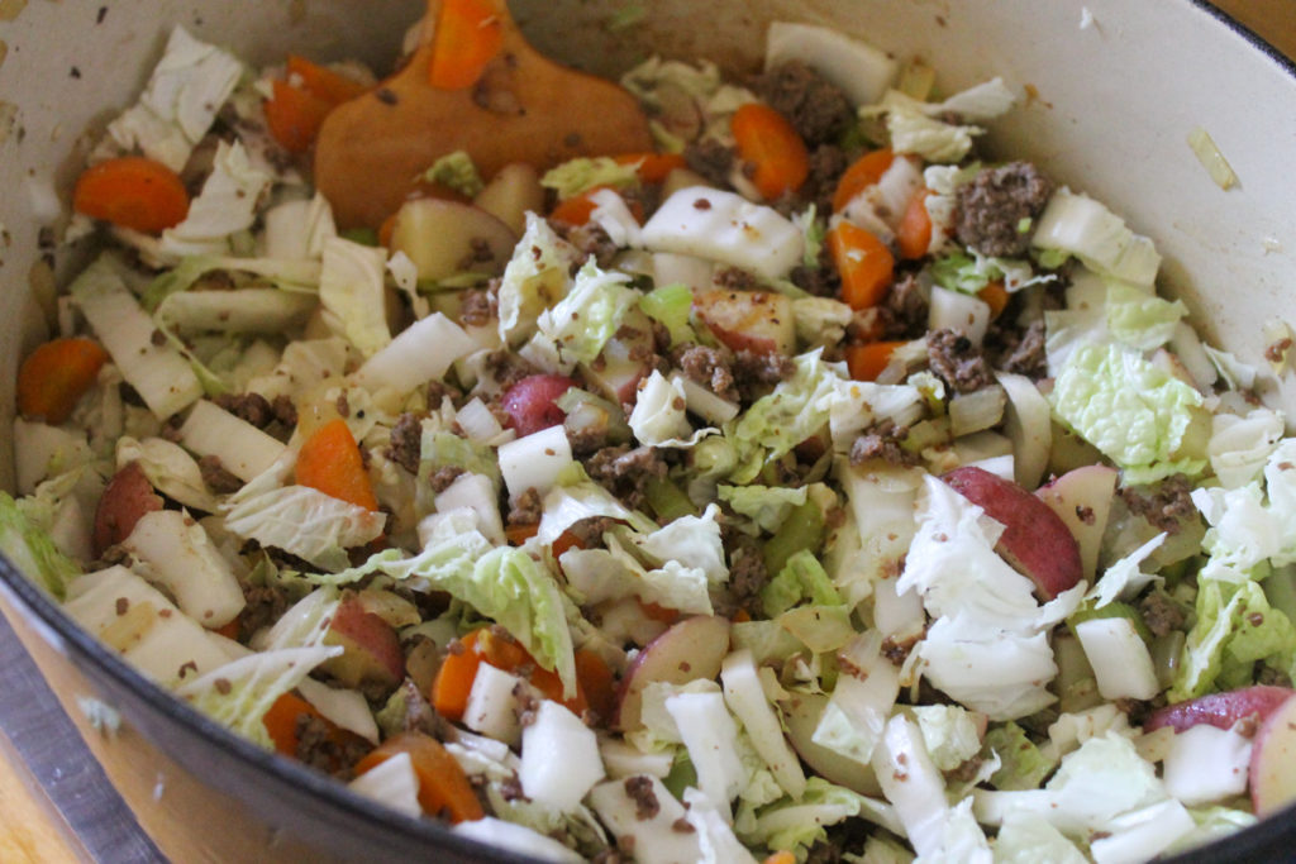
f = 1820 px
The point at (1015,553) appears at a camera distance of 46.5 cm.
The browned ground beef @ (1001,209) is at a depth of 51.9 cm.
The potato with red skin @ (1023,530) appears at a camera distance of 46.6 cm.
The distance from the camera to the red potato chunk @ (535,402) is 49.0 cm.
For the orange carrot piece @ (430,774) versus the point at (1119,1), closer to the camera is the orange carrot piece @ (430,774).
The distance separating the orange carrot piece @ (430,774) and the potato with red skin @ (1023,530) is roughly 16.4 cm.
